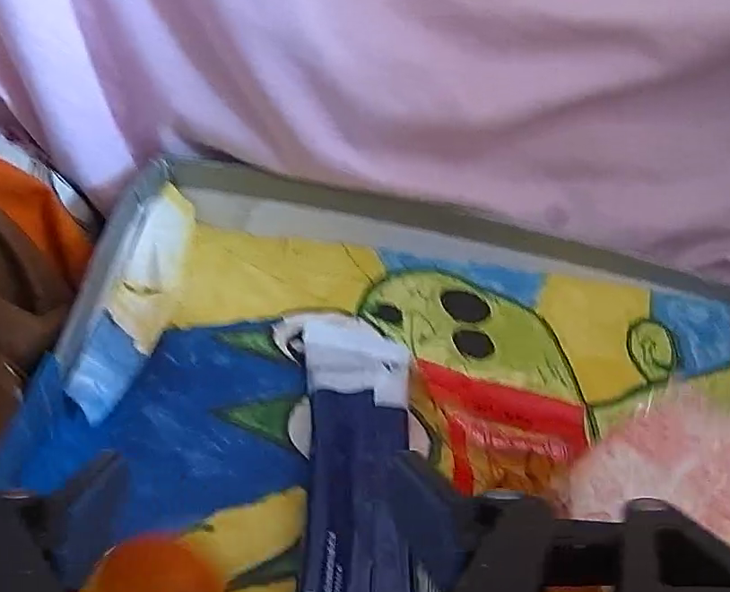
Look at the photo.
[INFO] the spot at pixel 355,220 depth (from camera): 32.0 centimetres
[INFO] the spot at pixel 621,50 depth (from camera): 31.1 centimetres
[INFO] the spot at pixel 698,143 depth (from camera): 35.2 centimetres
